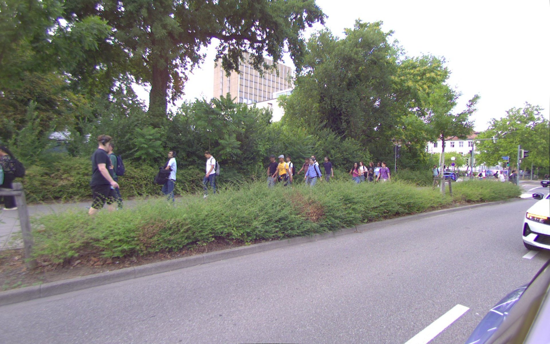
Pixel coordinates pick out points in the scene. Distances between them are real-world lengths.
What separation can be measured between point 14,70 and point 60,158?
6.79m

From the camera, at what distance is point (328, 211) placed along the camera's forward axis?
6.49 m

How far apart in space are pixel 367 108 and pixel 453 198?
34.7ft

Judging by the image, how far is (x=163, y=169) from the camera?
25.9 feet

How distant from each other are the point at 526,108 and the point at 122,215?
61912 mm

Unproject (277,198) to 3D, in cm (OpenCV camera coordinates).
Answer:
(14, 60, 603)

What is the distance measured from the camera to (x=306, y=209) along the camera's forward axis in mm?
6560

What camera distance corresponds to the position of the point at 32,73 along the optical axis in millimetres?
3783

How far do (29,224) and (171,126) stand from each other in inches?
338

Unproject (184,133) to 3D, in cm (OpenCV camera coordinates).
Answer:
(-347, -136, 1139)

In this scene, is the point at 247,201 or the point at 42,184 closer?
the point at 247,201

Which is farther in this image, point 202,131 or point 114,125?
point 202,131

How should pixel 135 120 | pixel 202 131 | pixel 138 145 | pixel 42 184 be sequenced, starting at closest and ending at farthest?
1. pixel 42 184
2. pixel 138 145
3. pixel 135 120
4. pixel 202 131

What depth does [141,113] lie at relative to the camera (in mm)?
10932

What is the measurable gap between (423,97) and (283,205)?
34.1ft

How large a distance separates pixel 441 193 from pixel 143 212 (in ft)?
34.4

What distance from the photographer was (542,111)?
1765 inches

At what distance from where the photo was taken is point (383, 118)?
761 inches

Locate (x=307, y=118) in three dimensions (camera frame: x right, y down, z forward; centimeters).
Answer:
(254, -342, 1996)

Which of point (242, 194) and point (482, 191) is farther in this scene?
point (482, 191)

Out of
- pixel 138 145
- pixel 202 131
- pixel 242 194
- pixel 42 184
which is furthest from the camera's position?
pixel 202 131

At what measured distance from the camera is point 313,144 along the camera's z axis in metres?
17.7

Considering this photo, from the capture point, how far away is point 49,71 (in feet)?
13.1
